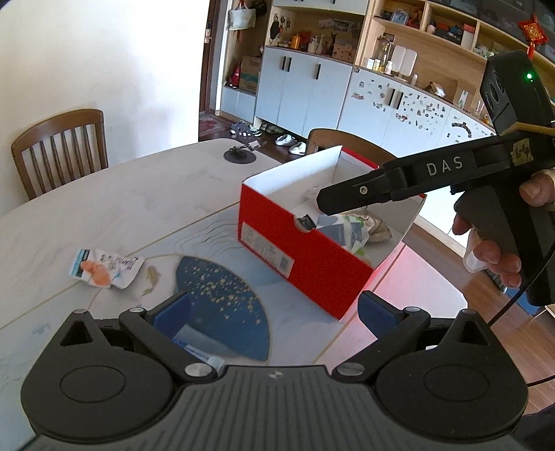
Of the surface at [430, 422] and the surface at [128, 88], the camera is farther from the surface at [128, 88].
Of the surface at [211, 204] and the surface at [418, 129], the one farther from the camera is the surface at [418, 129].
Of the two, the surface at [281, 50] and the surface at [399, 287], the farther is the surface at [281, 50].
